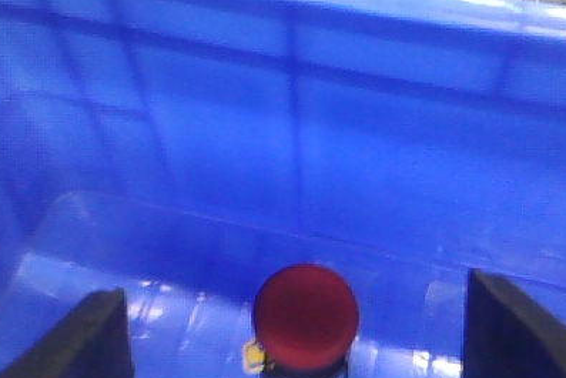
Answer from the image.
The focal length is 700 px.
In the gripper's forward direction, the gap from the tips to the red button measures 0.105 meters.
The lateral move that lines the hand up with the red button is 0.006 meters right.
